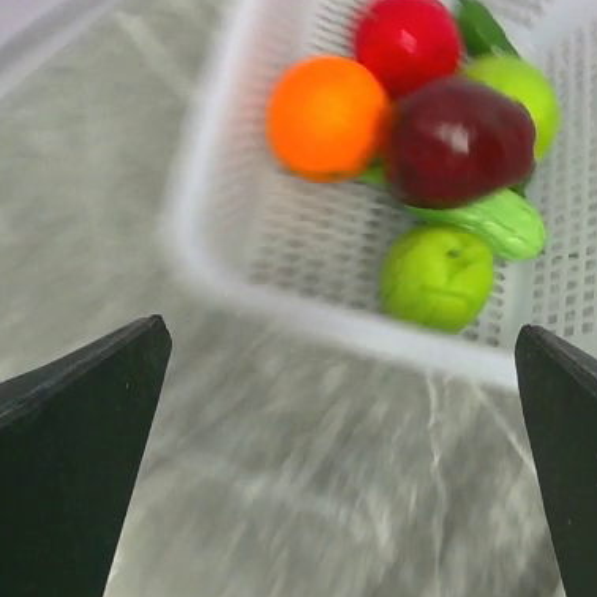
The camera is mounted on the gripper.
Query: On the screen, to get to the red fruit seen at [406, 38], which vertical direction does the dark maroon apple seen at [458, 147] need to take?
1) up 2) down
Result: 1
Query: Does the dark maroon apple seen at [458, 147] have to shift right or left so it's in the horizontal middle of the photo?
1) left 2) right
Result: 1
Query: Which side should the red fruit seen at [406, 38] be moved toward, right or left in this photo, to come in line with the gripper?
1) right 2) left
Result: 2
